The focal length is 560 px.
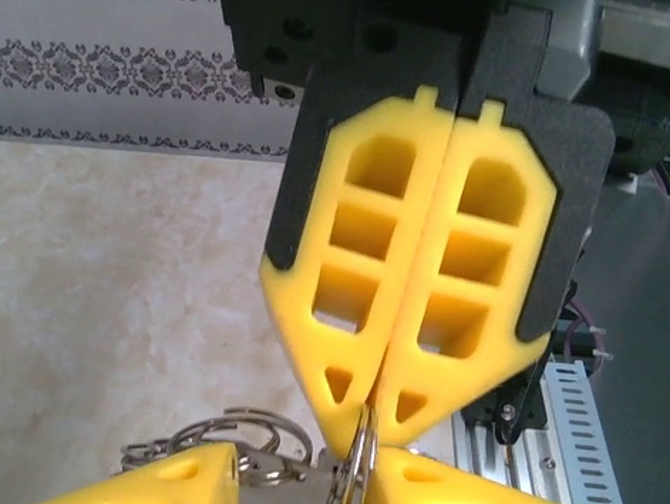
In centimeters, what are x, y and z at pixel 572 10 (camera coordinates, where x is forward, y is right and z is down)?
(9.9, 4.0, -4.1)

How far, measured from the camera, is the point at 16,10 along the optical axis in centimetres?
67.3

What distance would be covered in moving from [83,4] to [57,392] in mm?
468

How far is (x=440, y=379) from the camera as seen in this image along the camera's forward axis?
9.7cm

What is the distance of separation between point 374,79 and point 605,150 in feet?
0.13

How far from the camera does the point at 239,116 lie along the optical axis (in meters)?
0.77

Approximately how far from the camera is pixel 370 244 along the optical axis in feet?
0.34

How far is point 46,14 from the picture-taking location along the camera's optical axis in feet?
2.22

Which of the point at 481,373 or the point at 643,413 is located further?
the point at 643,413

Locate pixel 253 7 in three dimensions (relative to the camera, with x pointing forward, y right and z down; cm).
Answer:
(11.5, -1.7, -5.0)

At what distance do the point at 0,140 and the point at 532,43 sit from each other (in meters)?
0.80

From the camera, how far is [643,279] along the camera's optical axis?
24.32 inches

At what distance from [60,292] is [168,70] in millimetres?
330

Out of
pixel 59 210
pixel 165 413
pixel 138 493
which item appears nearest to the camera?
pixel 138 493

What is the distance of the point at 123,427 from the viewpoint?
0.46 metres

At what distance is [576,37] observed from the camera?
0.321 feet

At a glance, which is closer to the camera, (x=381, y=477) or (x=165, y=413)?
(x=381, y=477)

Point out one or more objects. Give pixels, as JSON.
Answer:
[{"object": "flat silver key", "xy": [347, 486]}]
